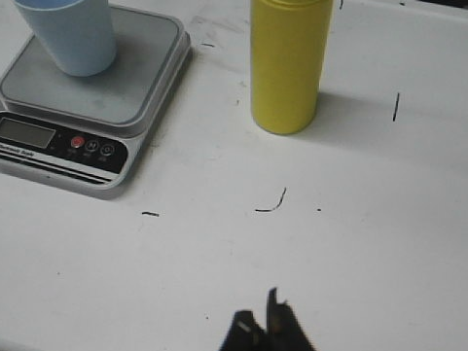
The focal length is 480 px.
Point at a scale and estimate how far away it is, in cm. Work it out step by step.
Location: (58, 128)
Edges: (14, 58), (153, 129)
Span in pixels = √((153 - 14)² + (129 - 58)²) = 156 px
True span ≈ 14.9 cm
Depth = focal length · true span / span in pixels = 480 · 14.9 / 156 = 45.8 cm
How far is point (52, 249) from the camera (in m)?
0.400
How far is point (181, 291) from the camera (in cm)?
38.3
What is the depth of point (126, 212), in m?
0.418
